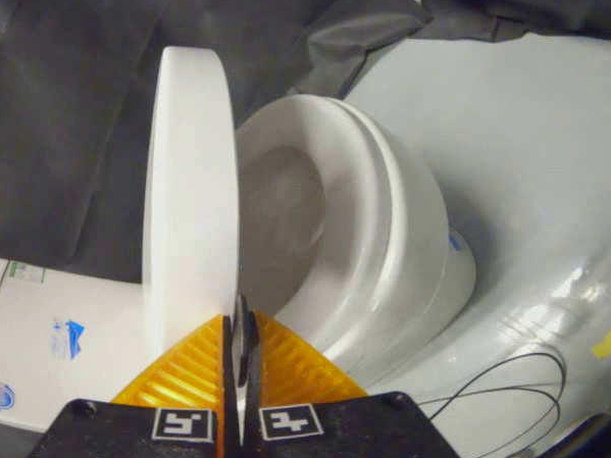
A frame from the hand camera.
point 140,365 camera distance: 42.5 centimeters
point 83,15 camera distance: 51.4 centimeters
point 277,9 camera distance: 75.7 centimeters
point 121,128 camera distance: 79.4 centimeters
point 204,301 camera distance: 13.3 centimeters
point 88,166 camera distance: 80.1 centimeters
